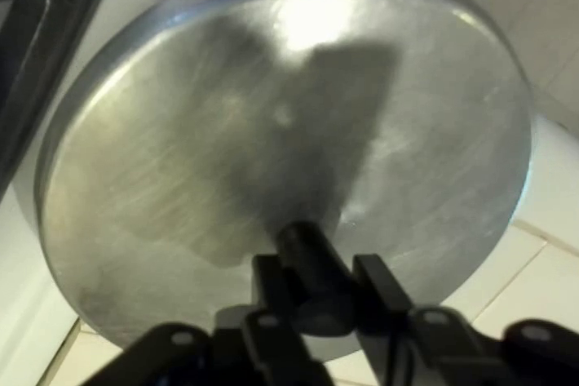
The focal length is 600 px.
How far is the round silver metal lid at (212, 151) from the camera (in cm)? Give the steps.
Actual size ~ 14.0 cm
Edges: (39, 175), (531, 107)
Size in the image = sqrt((531 - 39)**2 + (175 - 107)**2) = 497 px
Distance from the camera = focal length * actual size / size in the image = 600 * 14.0 / 497 = 16.9 cm
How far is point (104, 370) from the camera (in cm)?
10.9
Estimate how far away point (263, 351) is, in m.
0.112
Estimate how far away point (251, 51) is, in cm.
14.9
